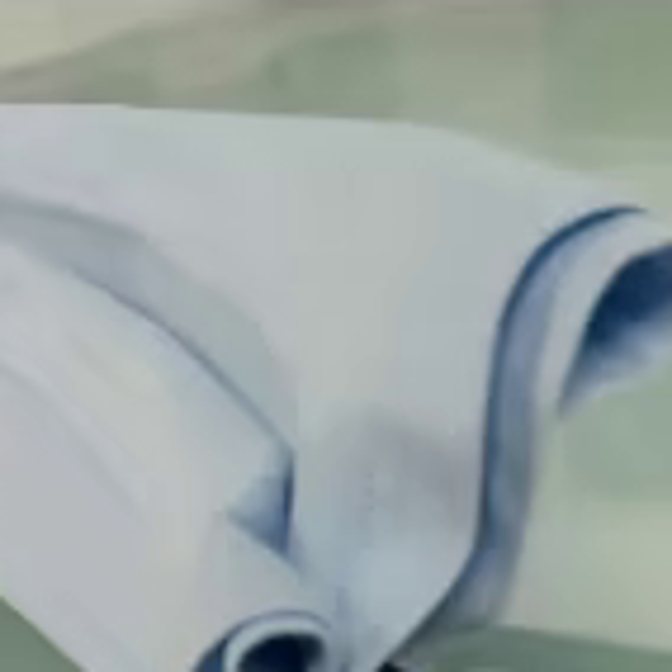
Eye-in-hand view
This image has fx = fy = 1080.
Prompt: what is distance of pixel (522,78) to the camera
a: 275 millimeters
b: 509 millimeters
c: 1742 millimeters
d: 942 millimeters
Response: a: 275 millimeters

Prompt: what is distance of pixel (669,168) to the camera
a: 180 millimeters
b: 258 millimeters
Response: b: 258 millimeters

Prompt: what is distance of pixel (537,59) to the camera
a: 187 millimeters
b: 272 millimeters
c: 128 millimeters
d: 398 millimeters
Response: b: 272 millimeters

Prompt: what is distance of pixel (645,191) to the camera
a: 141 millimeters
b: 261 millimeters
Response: b: 261 millimeters

